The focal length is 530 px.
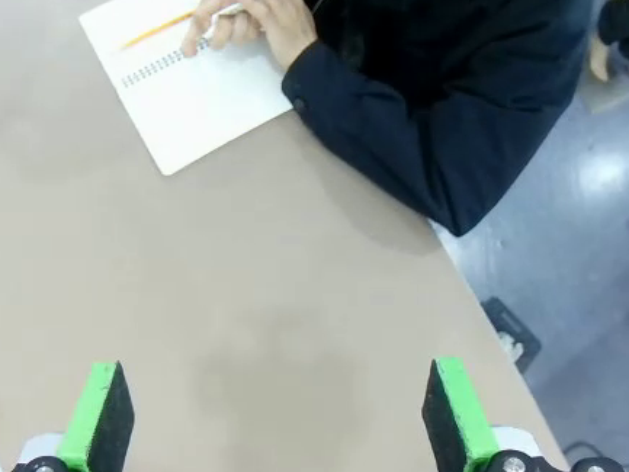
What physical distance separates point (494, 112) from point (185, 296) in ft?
1.279

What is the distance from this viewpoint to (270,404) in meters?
0.555

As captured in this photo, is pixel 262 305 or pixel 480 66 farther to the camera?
pixel 262 305

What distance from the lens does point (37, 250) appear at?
56.7 centimetres

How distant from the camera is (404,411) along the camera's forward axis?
1.861 ft

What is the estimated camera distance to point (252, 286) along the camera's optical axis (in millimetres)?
584

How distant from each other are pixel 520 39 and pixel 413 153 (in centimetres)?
17.0

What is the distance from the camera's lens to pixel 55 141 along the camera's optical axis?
1.973 feet

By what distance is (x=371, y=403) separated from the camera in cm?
56.6

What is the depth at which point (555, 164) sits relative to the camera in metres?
1.688

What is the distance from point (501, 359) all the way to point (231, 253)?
34.2cm

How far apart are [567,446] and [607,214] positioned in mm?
813

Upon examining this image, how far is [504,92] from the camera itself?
0.512 meters

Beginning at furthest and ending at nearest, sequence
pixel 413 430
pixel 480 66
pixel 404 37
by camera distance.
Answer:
pixel 404 37 > pixel 413 430 > pixel 480 66

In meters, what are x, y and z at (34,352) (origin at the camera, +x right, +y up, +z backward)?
(-0.323, -0.131, -0.538)

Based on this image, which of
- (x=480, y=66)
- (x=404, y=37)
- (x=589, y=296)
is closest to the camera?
(x=480, y=66)

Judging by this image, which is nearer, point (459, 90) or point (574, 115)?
point (459, 90)

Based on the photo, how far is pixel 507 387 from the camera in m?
0.586

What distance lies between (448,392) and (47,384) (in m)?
0.549

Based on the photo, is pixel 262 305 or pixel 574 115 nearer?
pixel 262 305

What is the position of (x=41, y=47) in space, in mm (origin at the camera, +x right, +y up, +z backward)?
(-377, 262, -631)

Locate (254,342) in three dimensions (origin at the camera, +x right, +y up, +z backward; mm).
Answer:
(-66, -116, -570)

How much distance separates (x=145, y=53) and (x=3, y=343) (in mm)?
404
